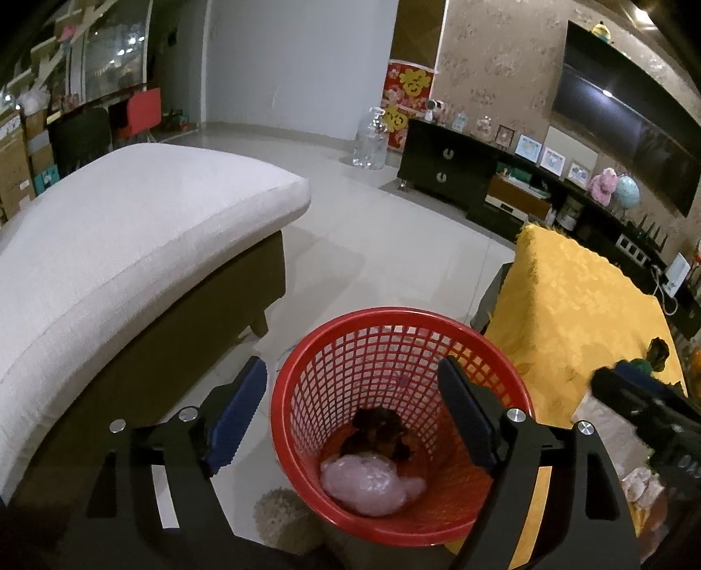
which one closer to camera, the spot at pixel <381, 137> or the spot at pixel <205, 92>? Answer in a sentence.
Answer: The spot at pixel <381, 137> is nearer the lens.
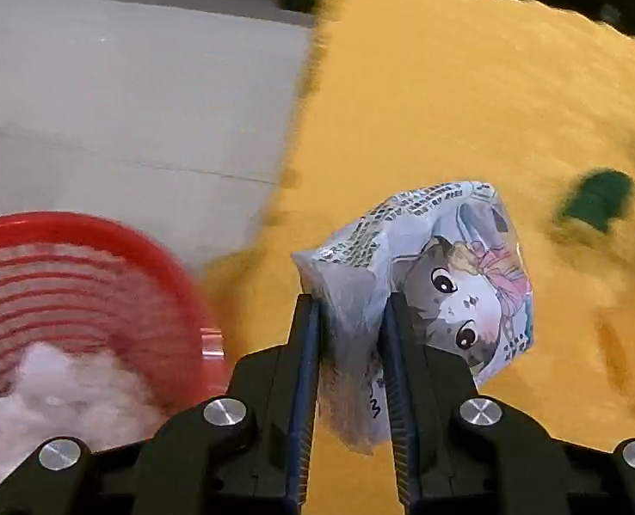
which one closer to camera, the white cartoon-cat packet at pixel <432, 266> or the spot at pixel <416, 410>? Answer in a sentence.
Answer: The spot at pixel <416, 410> is nearer the lens.
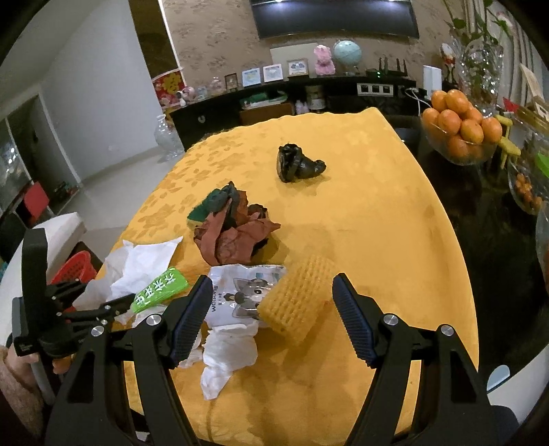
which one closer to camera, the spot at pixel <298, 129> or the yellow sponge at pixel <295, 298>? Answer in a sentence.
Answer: The yellow sponge at pixel <295, 298> is nearer the lens.
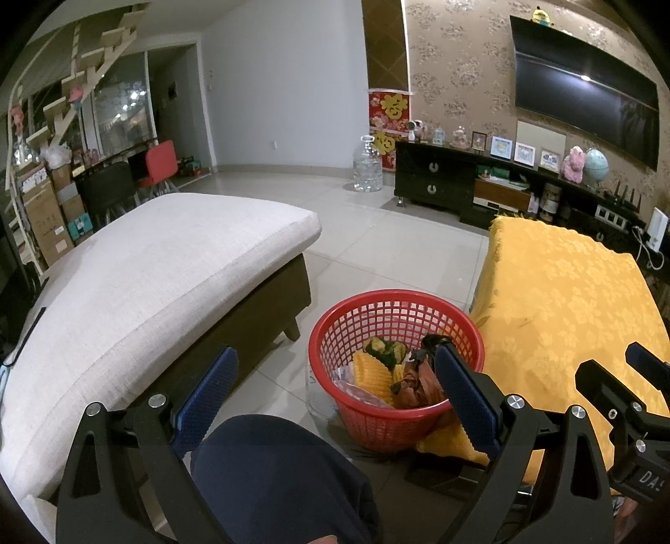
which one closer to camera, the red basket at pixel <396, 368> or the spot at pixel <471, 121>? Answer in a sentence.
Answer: The red basket at pixel <396, 368> is nearer the lens.
